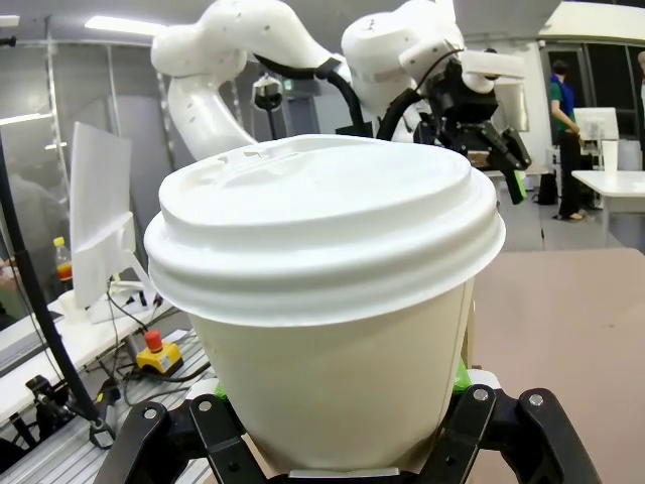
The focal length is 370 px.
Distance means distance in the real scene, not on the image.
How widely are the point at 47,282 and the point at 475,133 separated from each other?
9.483 ft

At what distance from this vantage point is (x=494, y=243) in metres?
0.07

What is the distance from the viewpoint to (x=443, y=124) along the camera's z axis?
0.40 metres

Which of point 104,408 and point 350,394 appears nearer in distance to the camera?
point 350,394

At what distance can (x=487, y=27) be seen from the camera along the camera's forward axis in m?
4.33

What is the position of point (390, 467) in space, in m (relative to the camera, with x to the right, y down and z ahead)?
(0.019, 0.060, 0.089)

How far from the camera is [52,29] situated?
1.95m

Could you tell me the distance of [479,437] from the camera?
0.259 ft

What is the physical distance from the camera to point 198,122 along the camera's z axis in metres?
0.63

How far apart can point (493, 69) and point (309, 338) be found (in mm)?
391

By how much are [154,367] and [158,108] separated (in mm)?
3293

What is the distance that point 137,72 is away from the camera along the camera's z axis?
2.95m

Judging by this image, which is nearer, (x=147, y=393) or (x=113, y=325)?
(x=147, y=393)

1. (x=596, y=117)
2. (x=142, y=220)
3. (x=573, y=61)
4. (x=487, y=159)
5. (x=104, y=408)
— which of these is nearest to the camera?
(x=487, y=159)

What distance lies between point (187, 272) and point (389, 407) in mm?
52

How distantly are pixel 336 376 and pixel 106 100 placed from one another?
3.49m

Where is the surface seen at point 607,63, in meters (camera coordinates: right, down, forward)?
(4.490, -2.964, 3.960)

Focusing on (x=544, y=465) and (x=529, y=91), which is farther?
(x=529, y=91)

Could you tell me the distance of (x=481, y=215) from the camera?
0.06m

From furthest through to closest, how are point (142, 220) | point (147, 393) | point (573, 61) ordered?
point (573, 61) → point (142, 220) → point (147, 393)

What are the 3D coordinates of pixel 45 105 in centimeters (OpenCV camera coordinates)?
(-213.9, -111.9, 208.3)

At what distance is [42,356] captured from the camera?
26.44 inches

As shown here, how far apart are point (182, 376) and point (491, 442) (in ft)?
2.52
